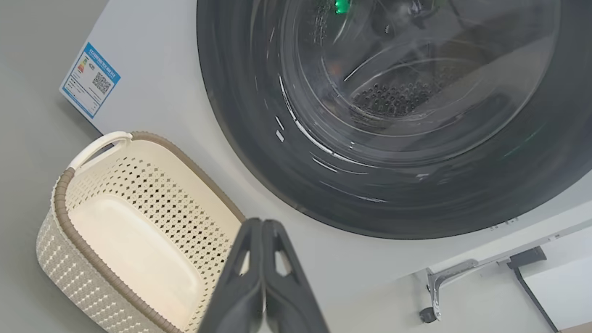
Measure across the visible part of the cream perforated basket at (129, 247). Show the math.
Actual span ≈ 23.0 cm
Opposite edges: (98, 324), (173, 145)
Span in pixels = sqrt((173 - 98)^2 + (324 - 145)^2) = 194 px
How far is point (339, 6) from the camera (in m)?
0.35
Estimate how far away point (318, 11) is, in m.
0.36
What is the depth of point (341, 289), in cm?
54.8
